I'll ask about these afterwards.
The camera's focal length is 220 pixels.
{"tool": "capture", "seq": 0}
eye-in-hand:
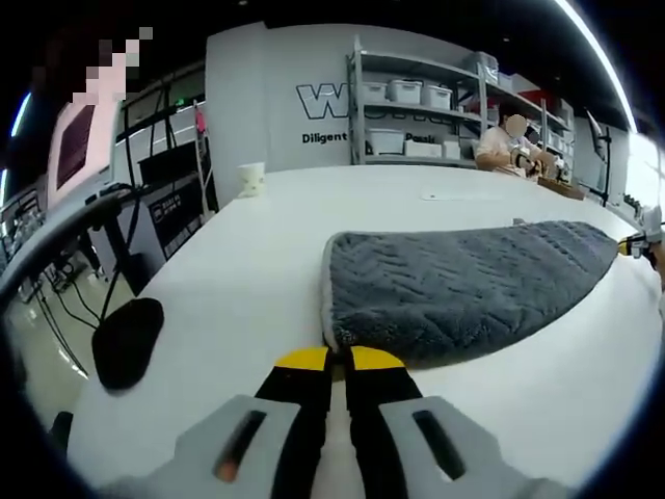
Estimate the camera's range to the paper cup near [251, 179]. ~51.0 cm
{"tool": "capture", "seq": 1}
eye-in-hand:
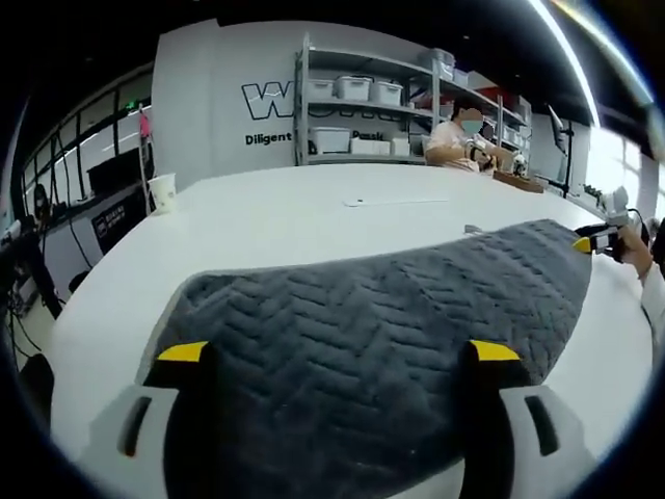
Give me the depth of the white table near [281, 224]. ~30.5 cm
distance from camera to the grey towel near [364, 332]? ~12.6 cm
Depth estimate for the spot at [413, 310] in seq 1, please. ~14.2 cm
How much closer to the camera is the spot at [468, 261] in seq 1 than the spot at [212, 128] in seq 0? 178.5 cm
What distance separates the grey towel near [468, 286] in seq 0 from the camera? ~16.7 cm
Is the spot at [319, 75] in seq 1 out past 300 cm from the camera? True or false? False
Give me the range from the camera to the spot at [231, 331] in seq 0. ~14.9 cm
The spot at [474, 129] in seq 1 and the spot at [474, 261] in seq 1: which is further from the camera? The spot at [474, 129] in seq 1
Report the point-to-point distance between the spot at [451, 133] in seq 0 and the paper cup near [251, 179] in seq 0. ~306.6 cm
